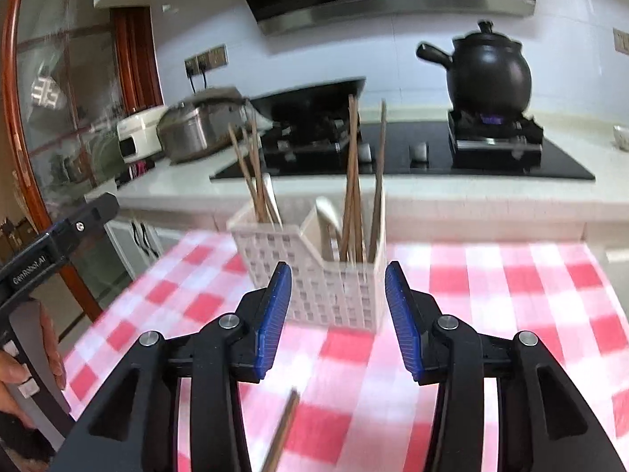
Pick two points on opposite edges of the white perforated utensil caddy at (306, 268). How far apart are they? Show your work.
Real size ~ 14.7 cm
Edges: (306, 197), (307, 323)
Apparent size = sqrt((307 - 306)**2 + (323 - 197)**2) = 126 px
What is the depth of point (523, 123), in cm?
47.2
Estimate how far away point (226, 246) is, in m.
0.500
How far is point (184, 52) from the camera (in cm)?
99.5
